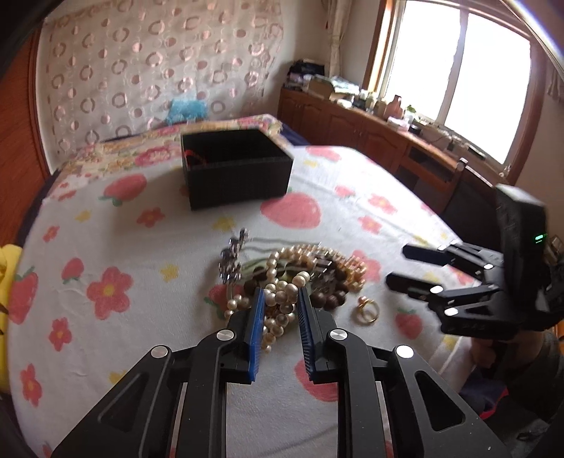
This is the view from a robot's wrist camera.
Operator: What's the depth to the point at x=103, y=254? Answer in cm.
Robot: I'd estimate 17.3 cm.
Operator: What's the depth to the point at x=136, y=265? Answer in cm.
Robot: I'd estimate 17.5 cm.
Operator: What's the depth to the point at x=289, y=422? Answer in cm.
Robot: I'd estimate 10.9 cm.
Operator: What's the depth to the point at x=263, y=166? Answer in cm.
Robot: I'd estimate 23.8 cm.
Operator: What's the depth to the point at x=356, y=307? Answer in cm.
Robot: I'd estimate 18.4 cm.
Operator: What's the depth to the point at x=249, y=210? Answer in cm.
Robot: I'd estimate 25.6 cm.
